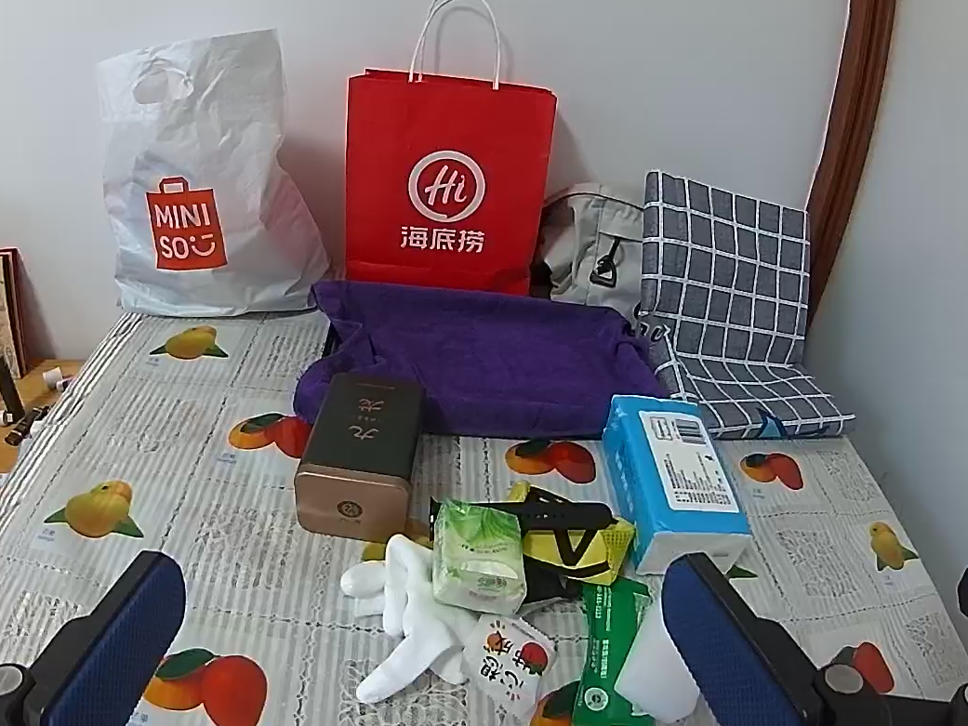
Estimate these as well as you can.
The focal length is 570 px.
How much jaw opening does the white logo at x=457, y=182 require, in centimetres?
Roughly 8.6 cm
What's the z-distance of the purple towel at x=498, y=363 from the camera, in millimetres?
Roughly 604 mm
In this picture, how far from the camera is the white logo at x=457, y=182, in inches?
Roughly 23.8 in
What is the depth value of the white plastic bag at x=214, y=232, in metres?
Roughly 0.540 m
